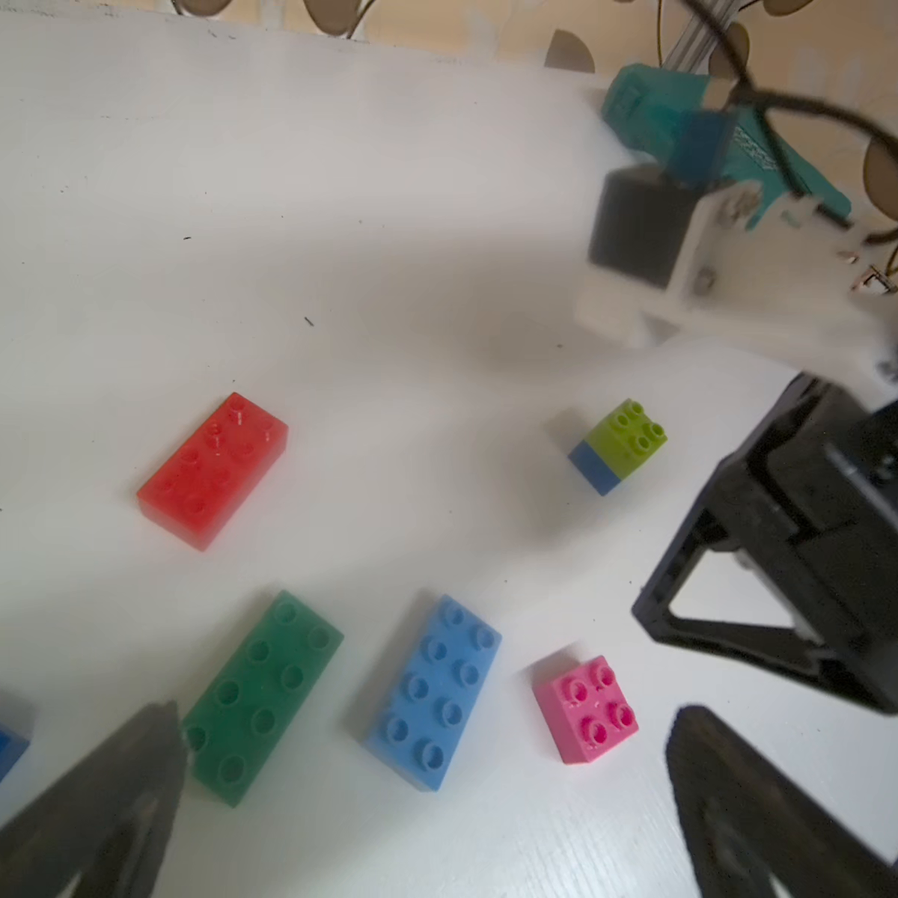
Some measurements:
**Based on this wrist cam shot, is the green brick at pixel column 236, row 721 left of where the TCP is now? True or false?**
true

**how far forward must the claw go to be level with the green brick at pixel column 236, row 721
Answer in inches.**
2.1 in more.

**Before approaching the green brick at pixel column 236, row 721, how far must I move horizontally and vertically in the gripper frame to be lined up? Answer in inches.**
Move the gripper 2.6 in left and 2.8 in down.

